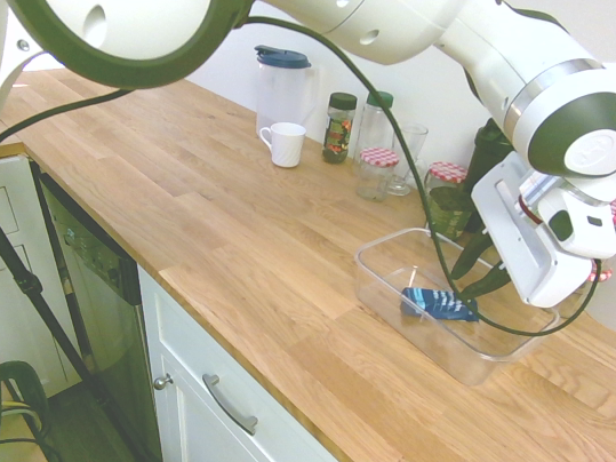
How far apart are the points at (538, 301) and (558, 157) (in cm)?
17.5
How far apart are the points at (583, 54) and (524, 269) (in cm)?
22.8
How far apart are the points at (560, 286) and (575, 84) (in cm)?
21.1
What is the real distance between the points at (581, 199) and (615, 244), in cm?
5.8
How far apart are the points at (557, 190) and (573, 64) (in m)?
0.132
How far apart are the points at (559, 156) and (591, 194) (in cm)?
10.2
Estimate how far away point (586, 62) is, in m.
0.384
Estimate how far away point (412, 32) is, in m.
0.277
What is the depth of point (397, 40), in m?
0.282
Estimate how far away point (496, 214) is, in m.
0.577
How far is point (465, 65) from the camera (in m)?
0.453
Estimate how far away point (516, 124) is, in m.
0.416
